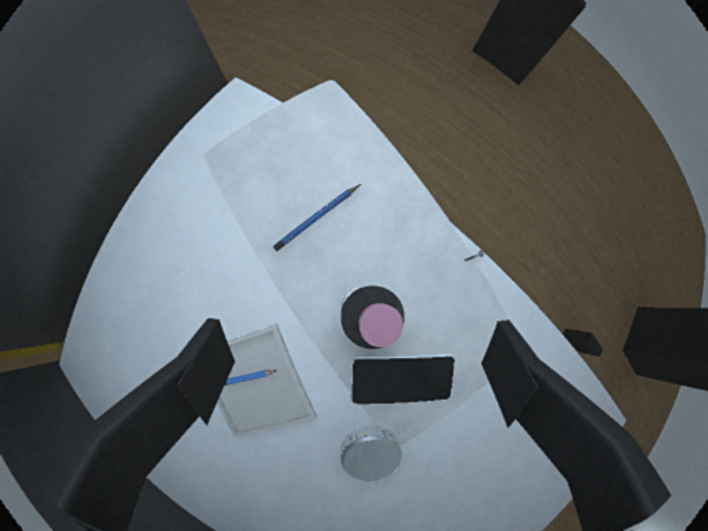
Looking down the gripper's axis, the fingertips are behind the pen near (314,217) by 25.9 centimetres.
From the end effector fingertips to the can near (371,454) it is 29.6 centimetres.
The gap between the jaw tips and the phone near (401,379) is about 27.0 centimetres.
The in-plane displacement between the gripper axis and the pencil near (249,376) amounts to 14.5 centimetres left and 20.6 centimetres down.
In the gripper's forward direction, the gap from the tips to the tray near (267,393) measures 13.6 centimetres.
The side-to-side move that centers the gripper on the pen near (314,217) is 5.8 centimetres left.
